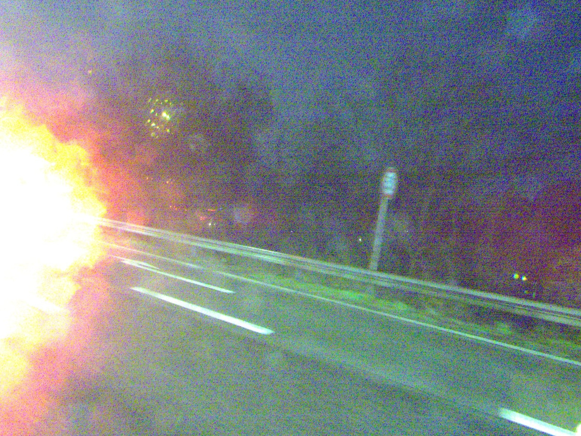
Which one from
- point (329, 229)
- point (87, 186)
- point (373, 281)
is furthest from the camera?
point (87, 186)

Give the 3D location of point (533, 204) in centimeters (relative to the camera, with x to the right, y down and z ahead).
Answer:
(793, -42, 1150)

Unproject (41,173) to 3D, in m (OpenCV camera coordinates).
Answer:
(-17.09, -2.93, 25.19)

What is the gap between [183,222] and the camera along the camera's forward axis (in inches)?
689

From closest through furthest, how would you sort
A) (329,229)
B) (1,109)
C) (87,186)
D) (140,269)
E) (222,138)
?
(140,269), (329,229), (222,138), (87,186), (1,109)

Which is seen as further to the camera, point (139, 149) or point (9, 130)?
point (9, 130)

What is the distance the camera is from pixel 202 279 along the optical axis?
888 cm

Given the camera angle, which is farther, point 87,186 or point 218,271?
point 87,186

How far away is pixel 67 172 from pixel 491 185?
23.3 metres

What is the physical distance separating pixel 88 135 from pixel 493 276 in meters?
22.0

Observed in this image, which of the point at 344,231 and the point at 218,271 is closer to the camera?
the point at 218,271

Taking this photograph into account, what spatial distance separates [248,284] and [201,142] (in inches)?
474

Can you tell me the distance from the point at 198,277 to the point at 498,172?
940cm

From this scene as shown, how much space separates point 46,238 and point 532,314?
916 centimetres

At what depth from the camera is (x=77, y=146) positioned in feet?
74.6

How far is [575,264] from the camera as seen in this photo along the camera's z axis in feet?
29.9

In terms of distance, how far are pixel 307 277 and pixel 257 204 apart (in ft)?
57.5

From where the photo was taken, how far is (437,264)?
11.6 m

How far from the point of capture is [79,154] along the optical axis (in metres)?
22.5

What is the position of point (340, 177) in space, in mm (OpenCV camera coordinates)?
(2304, -1764, 16394)

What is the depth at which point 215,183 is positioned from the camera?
68.1ft

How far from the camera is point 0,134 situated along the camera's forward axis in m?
38.9

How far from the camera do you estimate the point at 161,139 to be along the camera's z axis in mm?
18061
